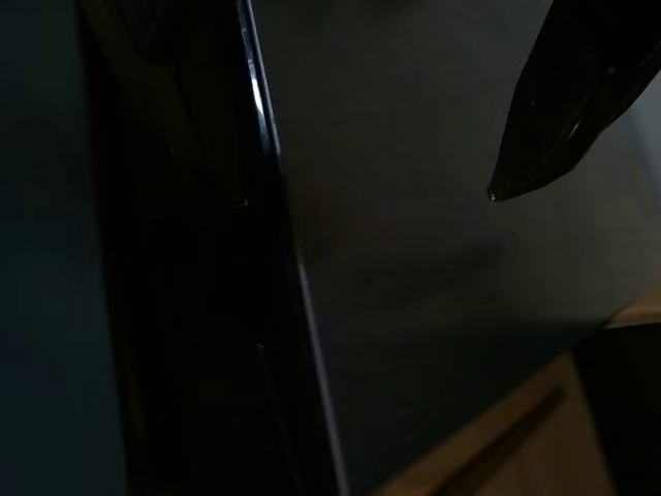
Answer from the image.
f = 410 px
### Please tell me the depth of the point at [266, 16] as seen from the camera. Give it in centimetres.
10.6 cm

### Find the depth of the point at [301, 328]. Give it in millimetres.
95 mm

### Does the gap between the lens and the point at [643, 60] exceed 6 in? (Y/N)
N

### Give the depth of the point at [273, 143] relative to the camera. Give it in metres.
0.098 m

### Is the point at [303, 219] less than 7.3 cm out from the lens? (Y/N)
N

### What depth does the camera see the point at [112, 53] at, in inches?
2.4 in

